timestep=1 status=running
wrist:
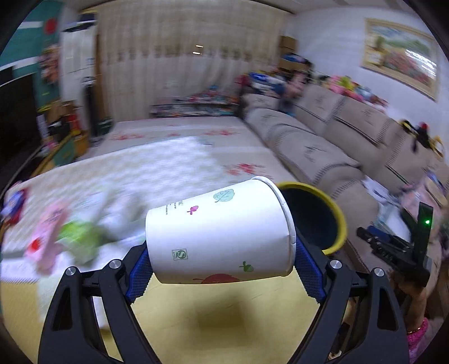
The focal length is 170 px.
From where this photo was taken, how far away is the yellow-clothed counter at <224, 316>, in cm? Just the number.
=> 16
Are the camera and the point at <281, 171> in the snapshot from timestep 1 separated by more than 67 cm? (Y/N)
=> Y
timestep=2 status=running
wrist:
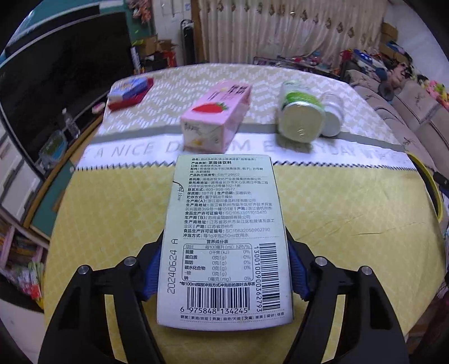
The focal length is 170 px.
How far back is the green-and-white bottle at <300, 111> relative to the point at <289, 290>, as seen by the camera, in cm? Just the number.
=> 8
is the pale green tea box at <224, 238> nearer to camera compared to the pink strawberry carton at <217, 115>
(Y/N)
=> Y
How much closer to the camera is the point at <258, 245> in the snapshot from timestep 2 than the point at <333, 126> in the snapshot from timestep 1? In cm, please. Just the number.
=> 137
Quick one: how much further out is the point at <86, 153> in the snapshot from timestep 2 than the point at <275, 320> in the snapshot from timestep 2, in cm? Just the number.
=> 14
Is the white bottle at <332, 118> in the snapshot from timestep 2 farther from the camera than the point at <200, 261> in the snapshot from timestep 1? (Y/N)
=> Y
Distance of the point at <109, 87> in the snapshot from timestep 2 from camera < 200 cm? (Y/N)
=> Y
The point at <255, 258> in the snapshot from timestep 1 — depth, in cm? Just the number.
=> 9
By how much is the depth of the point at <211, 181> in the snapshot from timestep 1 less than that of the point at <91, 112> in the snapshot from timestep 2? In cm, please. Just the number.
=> 67
